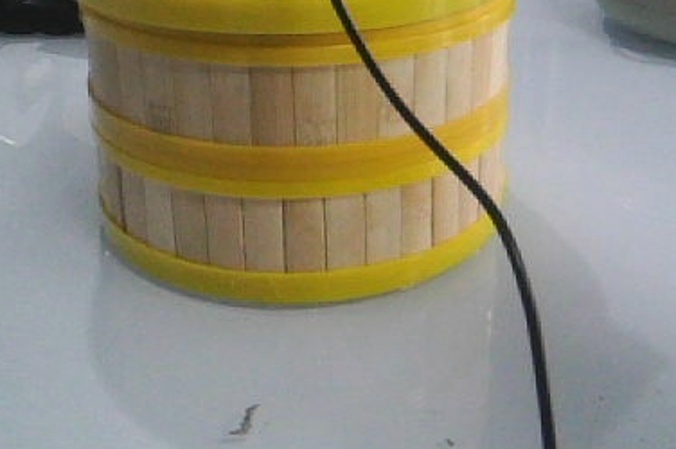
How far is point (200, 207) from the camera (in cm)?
39.0
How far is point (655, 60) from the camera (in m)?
0.718
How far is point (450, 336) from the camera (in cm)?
38.5
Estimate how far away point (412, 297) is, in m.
0.411
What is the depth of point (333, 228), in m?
0.389
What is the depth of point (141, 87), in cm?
38.4
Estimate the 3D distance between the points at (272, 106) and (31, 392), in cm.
15.0
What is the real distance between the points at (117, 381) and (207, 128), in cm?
11.0
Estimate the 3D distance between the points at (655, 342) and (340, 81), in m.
0.176
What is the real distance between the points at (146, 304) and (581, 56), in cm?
44.8
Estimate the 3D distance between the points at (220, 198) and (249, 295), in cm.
4.8
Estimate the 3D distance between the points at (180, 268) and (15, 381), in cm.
8.4
